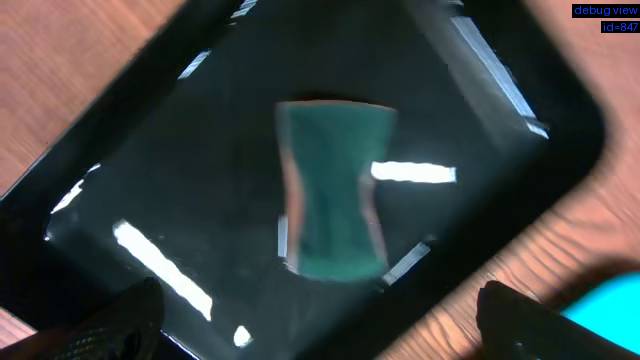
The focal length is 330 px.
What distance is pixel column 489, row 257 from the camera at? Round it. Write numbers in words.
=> Seventeen centimetres
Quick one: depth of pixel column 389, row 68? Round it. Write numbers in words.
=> Eighteen centimetres
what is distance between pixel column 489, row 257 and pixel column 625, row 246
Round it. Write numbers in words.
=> Twelve centimetres
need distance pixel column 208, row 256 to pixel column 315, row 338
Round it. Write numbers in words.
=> Nine centimetres
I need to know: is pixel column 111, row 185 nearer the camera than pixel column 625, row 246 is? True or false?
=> True
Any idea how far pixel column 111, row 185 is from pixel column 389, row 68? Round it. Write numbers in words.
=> Seventeen centimetres
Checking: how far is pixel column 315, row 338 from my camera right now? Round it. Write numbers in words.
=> Twenty-one centimetres
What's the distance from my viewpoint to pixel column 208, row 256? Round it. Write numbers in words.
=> Nineteen centimetres
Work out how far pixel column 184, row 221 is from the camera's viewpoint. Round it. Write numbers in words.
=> Nineteen centimetres
